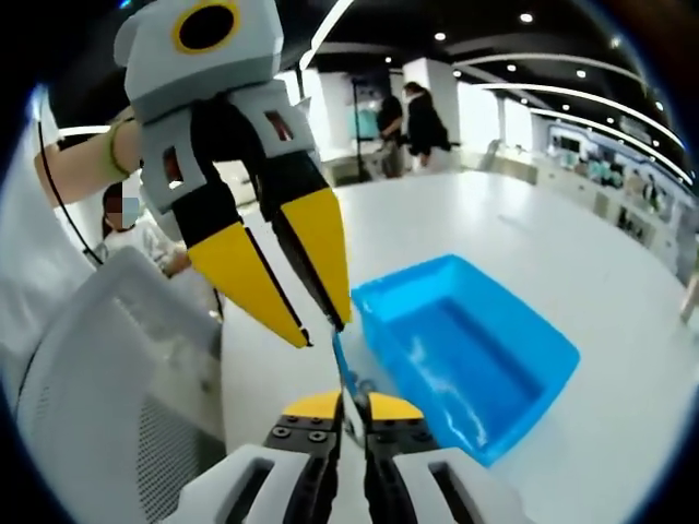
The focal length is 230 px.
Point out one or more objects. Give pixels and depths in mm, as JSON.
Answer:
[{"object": "empty blue container", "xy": [470, 361], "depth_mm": 182}]

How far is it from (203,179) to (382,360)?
0.615 ft

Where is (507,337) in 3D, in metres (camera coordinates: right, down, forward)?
(0.147, 0.055, 0.182)

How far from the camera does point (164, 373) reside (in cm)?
16.3

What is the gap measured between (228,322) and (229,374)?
0.274ft

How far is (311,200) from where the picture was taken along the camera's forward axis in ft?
0.254

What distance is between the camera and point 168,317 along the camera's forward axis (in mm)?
200

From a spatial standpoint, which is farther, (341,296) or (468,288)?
(468,288)

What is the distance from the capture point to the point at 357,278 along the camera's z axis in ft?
1.021

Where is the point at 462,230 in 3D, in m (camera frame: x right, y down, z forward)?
(0.210, -0.094, 0.402)

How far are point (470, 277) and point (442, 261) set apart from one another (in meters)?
0.034

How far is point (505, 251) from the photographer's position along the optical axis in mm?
331

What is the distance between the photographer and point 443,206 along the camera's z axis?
0.521 m

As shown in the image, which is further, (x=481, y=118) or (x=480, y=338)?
(x=481, y=118)

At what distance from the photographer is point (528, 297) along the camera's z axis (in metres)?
0.238

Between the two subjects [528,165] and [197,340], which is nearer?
[197,340]

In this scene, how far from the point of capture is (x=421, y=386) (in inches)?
5.30

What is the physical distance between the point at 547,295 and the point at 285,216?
0.332 metres
